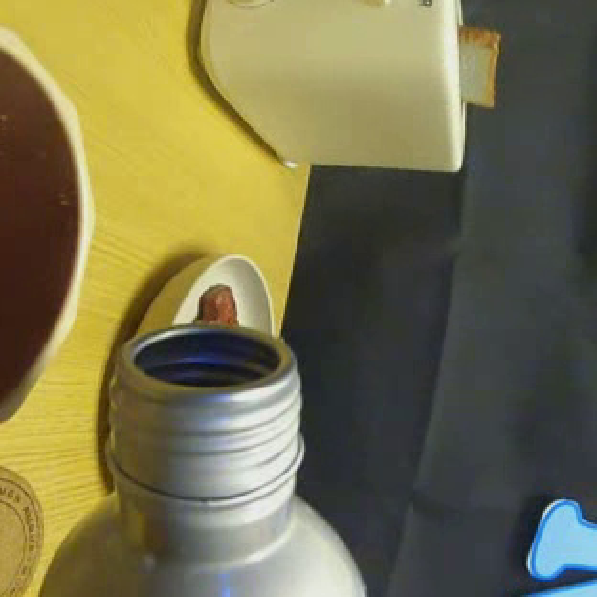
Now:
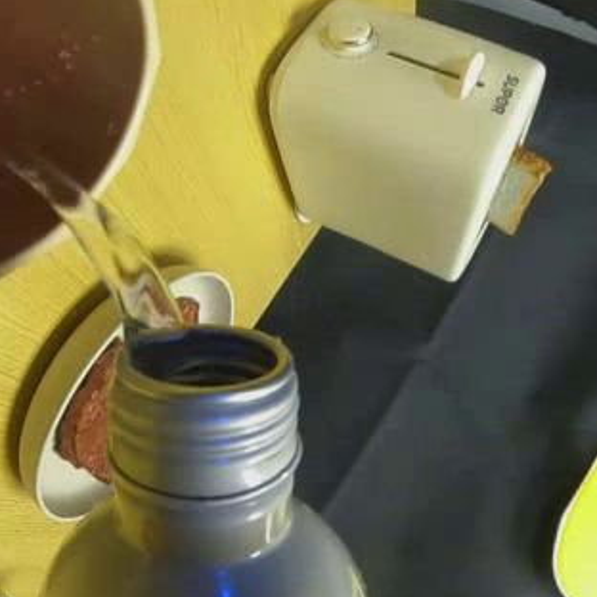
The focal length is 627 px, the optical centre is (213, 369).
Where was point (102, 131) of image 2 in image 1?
[56, 205]
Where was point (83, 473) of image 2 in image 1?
hidden
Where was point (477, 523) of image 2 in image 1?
[586, 392]
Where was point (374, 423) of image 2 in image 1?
[442, 325]
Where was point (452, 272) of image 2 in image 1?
[454, 162]
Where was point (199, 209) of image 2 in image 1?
[189, 199]
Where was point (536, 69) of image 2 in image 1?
out of view
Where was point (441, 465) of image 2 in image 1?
[528, 349]
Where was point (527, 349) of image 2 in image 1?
[557, 209]
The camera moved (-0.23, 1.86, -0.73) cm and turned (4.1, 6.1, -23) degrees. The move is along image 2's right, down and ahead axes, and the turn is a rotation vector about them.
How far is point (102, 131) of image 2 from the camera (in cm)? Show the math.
Same point in image 1: (56, 205)
Lens distortion: too large to triangulate
Depth ≈ 13.6 cm
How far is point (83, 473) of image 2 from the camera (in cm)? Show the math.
Same point in image 1: hidden, so can't triangulate
Depth ≈ 40.2 cm
